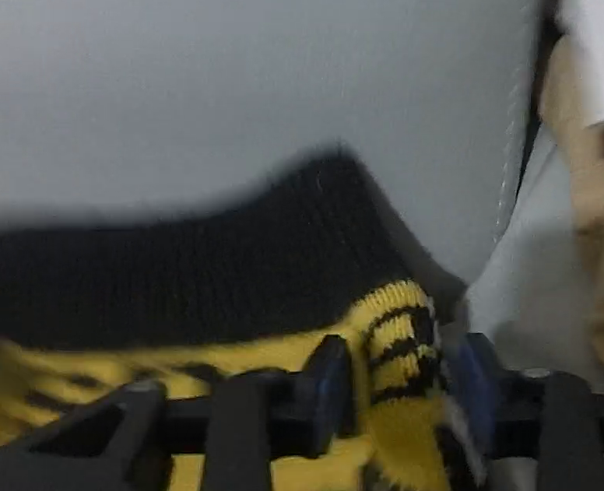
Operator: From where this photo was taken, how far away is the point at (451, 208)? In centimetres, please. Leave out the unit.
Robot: 20.4
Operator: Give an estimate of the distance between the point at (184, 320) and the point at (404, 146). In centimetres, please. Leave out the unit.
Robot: 9.5
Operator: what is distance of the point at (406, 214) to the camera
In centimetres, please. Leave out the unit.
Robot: 20.6
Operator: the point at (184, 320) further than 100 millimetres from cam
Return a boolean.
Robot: true
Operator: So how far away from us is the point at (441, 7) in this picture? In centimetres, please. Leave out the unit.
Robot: 17.5
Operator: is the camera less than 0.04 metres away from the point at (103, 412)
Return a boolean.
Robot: false
